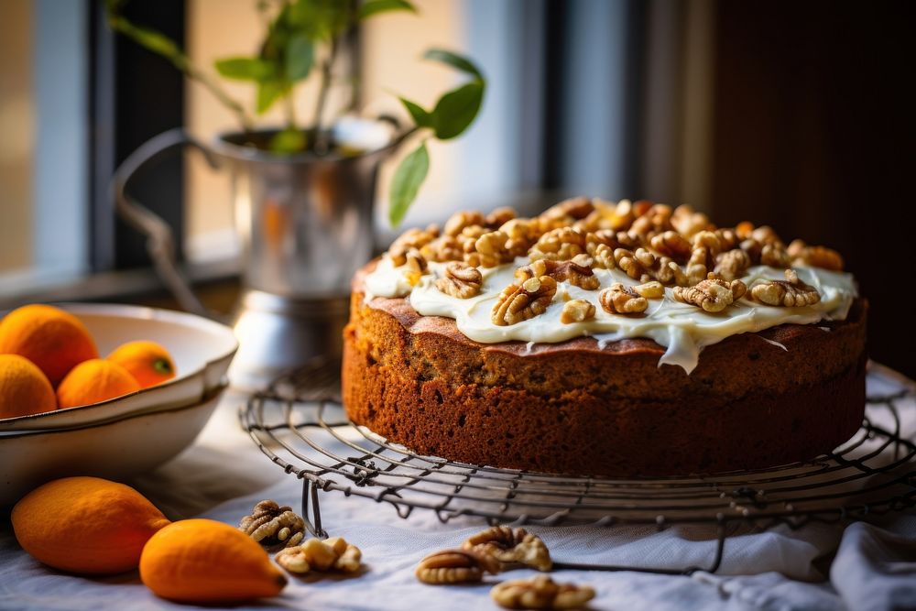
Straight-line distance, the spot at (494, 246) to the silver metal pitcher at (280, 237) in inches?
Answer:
7.2
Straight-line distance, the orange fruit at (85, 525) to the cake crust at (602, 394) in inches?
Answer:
8.4
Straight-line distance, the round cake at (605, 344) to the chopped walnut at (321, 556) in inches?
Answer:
5.6
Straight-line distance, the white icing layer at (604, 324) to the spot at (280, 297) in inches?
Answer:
10.5
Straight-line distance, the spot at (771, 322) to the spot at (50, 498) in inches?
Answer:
11.9
